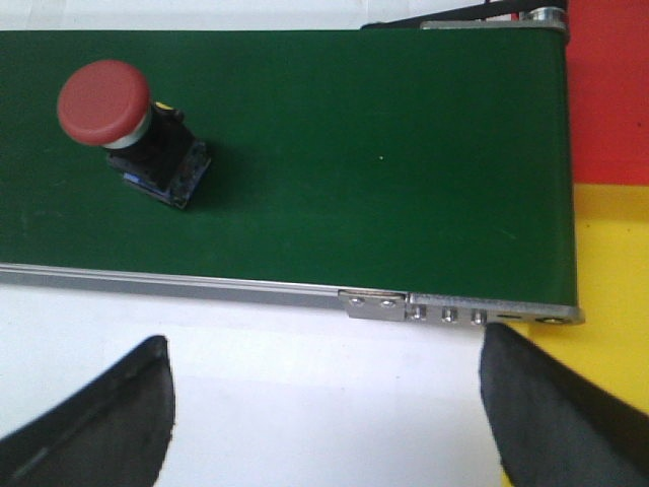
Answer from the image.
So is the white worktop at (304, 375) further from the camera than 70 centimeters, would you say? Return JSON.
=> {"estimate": false}
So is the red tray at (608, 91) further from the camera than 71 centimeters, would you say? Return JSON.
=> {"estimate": false}
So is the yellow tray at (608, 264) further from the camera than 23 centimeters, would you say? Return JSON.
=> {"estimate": true}
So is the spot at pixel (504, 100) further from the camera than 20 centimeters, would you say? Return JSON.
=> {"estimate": true}
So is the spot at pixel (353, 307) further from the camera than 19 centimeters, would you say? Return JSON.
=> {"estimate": true}
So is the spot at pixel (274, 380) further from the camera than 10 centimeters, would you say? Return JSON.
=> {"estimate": true}
